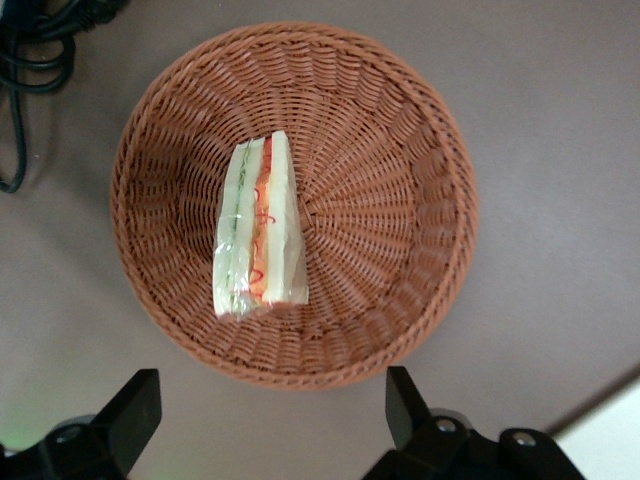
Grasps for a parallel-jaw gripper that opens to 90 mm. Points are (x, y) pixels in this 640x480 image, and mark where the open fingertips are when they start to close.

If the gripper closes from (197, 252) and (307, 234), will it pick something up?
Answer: Yes

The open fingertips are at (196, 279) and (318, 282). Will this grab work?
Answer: Yes

